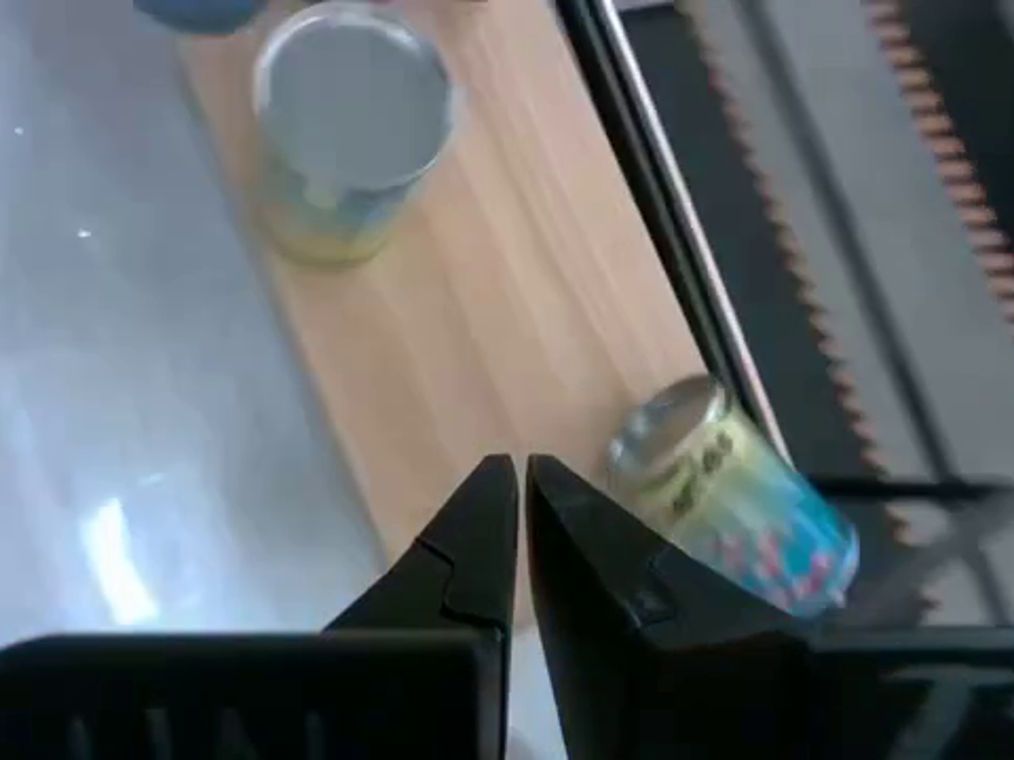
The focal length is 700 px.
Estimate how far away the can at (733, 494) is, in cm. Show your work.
Actual size: about 12.5 cm
Edges: (630, 412), (850, 587)
Size in pixels = sqrt((850 - 630)^2 + (587 - 412)^2) = 281 px
Distance = focal length * actual size / size in pixels = 700 * 12.5 / 281 = 31.1 cm
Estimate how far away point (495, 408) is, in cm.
33.7
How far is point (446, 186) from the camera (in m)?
0.347
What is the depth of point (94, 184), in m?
0.340
